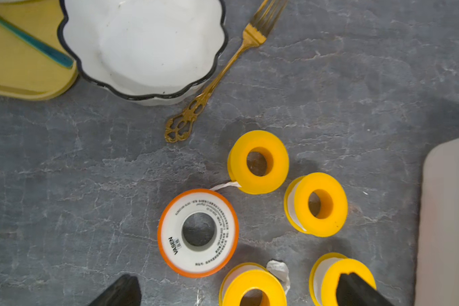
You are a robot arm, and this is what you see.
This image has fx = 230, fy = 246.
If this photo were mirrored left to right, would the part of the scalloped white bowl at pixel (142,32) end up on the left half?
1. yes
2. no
2
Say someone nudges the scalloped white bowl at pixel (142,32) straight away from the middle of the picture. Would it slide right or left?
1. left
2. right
1
